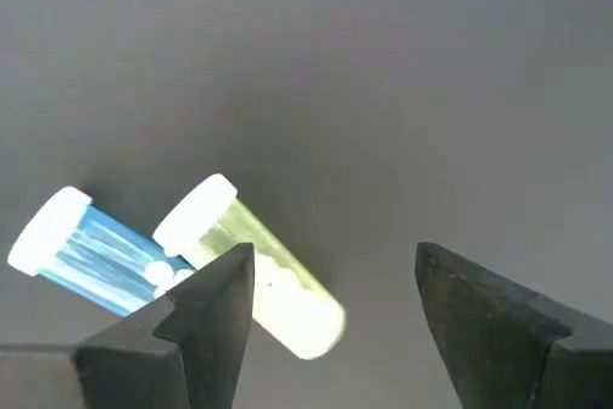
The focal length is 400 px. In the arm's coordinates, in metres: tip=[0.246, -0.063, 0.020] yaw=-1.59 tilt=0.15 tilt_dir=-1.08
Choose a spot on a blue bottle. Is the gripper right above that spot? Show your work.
Blue bottle: at (84, 253)
Where the gripper would land: (310, 221)
Gap right in the image ~ -0.070 m
Gap up in the image ~ 0.000 m
Image right, in the arm's axes = (cos(yaw), sin(yaw)) = (cos(-1.59), sin(-1.59)) = (-0.019, -1.000)
Image up, in the arm's axes = (-sin(yaw), cos(yaw)) = (1.000, -0.019)
Move = gap right * image right + gap up * image up = -0.070 * (-0.019, -1.000) + 0.000 * (1.000, -0.019) = (0.001, 0.070) m
Goal = tip + move = (0.246, -0.063) + (0.001, 0.070) = (0.247, 0.007) m
Distance to move = sqrt(0.001**2 + 0.070**2) = 0.070 m
Lined up (within 0.02 m)? 0.070 >= 0.02, so no
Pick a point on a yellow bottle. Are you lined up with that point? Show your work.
Yellow bottle: at (266, 289)
Where the gripper would land: (310, 221)
Gap right in the image ~ -0.017 m
Gap up in the image ~ -0.016 m
Image right, in the arm's axes = (cos(yaw), sin(yaw)) = (cos(-1.59), sin(-1.59)) = (-0.019, -1.000)
Image up, in the arm's axes = (-sin(yaw), cos(yaw)) = (1.000, -0.019)
Move = gap right * image right + gap up * image up = -0.017 * (-0.019, -1.000) + (-0.016) * (1.000, -0.019) = (-0.016, 0.017) m
Goal = tip + move = (0.246, -0.063) + (-0.016, 0.017) = (0.230, -0.046) m
Distance to move = sqrt((-0.016)**2 + 0.017**2) = 0.023 m
Lined up (within 0.02 m)? 0.023 >= 0.02, so no
